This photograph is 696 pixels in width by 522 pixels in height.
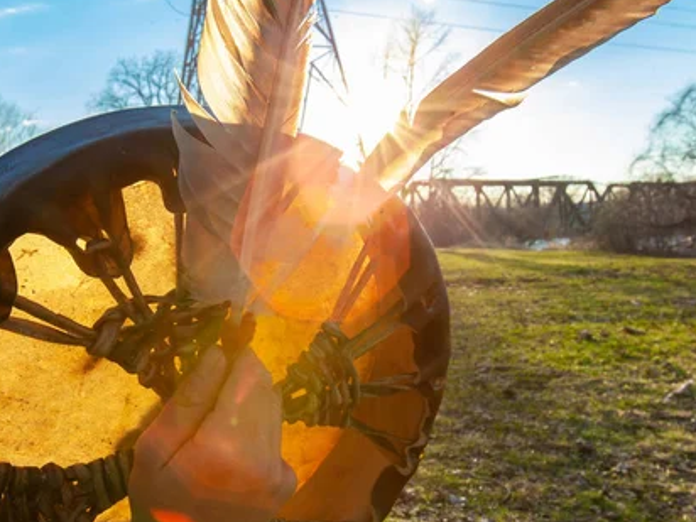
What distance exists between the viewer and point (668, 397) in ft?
15.3

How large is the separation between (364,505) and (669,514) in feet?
7.06

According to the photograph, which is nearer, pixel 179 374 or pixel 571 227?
pixel 179 374

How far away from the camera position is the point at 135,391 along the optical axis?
123 centimetres

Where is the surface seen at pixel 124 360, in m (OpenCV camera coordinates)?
(-0.33, 0.15, 1.00)

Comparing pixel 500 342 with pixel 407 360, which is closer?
pixel 407 360

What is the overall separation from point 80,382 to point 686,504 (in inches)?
110

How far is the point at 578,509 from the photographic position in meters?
3.00

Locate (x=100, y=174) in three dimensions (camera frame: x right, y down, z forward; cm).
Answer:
(-33, -12, 93)

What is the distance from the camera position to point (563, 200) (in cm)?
2671

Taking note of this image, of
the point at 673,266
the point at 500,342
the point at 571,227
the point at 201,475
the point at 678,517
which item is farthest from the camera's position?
the point at 571,227

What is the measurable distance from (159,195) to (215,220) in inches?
8.0

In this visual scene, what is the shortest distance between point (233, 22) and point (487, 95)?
40 centimetres

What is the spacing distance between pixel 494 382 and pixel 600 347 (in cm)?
153

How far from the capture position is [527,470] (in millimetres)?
3437

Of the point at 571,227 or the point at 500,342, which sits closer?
the point at 500,342

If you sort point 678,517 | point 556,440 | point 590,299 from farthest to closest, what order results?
1. point 590,299
2. point 556,440
3. point 678,517

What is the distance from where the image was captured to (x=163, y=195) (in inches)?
40.3

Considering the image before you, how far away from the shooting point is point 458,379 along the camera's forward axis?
5.27m

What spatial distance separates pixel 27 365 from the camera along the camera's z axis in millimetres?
1141

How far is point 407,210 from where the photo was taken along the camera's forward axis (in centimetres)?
118

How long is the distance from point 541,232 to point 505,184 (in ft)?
7.37

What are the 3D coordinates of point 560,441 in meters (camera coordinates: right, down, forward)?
(1.13, 0.97, 3.83)
